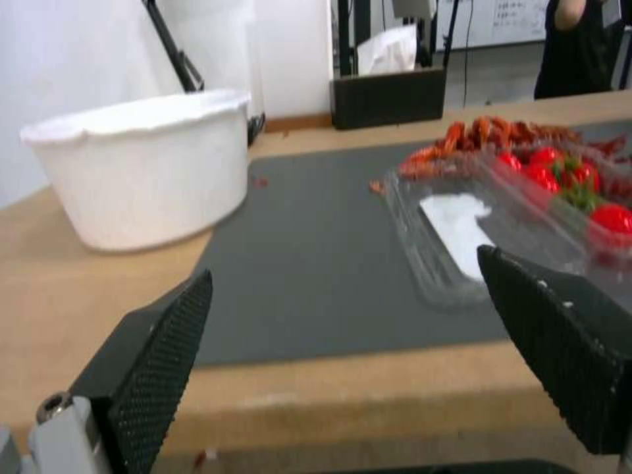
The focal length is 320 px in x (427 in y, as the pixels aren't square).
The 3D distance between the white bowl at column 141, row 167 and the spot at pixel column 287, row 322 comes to 173mm.
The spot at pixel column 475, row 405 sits 161mm from the camera.
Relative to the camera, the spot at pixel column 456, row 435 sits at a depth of 167mm.
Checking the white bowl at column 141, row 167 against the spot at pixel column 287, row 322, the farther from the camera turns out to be the white bowl at column 141, row 167.
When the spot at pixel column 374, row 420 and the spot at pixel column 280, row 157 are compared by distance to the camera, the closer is the spot at pixel column 374, row 420.
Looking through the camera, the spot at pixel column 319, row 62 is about 693mm away.
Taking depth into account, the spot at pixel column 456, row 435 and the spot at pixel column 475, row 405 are 17mm apart.
